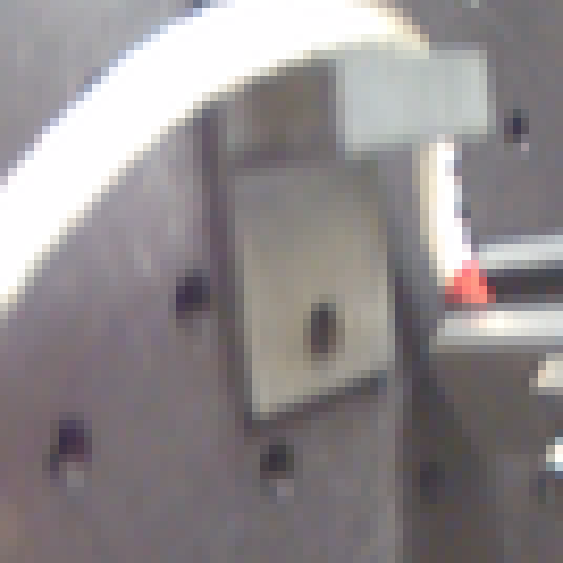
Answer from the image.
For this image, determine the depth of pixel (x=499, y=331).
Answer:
4.8 in
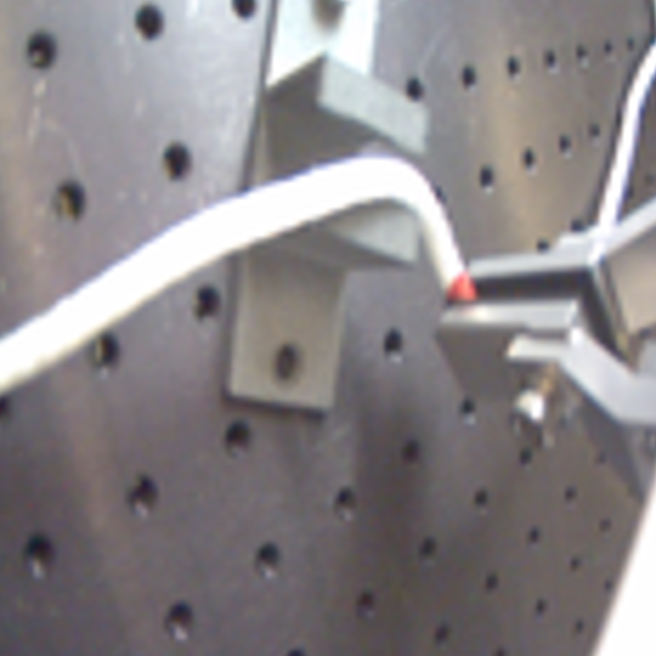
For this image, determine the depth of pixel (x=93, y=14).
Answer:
4.4 in
